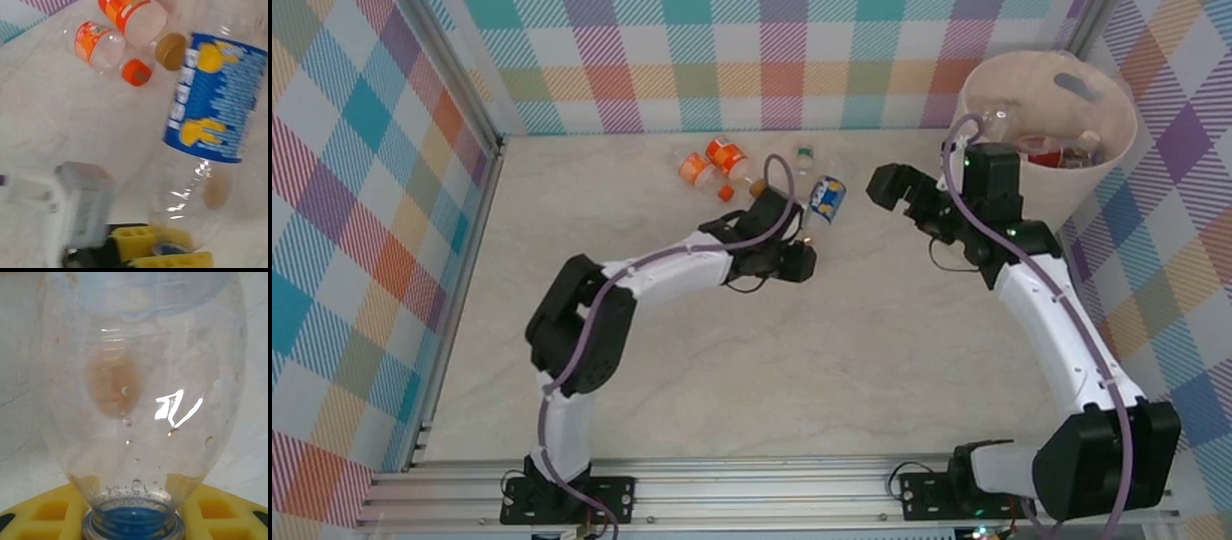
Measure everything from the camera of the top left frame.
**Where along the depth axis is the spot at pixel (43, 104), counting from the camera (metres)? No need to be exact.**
0.67m

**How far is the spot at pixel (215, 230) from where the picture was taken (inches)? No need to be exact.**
15in

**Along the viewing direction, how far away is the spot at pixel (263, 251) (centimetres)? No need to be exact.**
34cm

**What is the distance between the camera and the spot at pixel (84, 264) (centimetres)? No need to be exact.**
26cm

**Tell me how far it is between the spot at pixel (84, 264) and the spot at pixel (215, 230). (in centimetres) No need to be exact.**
17cm

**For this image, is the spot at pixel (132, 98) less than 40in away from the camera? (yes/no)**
yes

